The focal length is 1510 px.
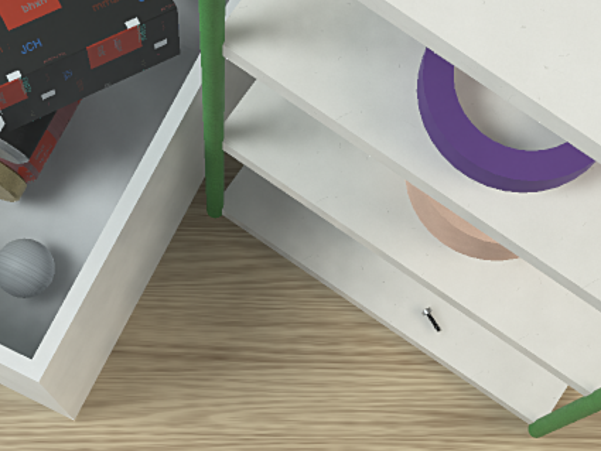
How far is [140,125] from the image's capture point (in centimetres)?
115.0

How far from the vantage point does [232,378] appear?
1.11m

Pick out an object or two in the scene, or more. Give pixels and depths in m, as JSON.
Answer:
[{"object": "box", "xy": [69, 27], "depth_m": 0.928}, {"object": "ball", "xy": [24, 267], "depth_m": 1.078}]

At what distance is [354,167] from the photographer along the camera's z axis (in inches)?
37.44

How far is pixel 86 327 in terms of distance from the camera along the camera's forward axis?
3.141 ft

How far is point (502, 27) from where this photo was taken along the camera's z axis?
59.7cm

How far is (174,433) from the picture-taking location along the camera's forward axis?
1101mm

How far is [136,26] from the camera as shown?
3.055 ft

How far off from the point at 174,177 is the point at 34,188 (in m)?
0.17

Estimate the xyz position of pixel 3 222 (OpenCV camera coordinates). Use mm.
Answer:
(-219, -2, 1127)

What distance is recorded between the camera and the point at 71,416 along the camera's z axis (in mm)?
1076

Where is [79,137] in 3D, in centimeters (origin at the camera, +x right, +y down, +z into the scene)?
(-16.6, -6.6, 114.5)
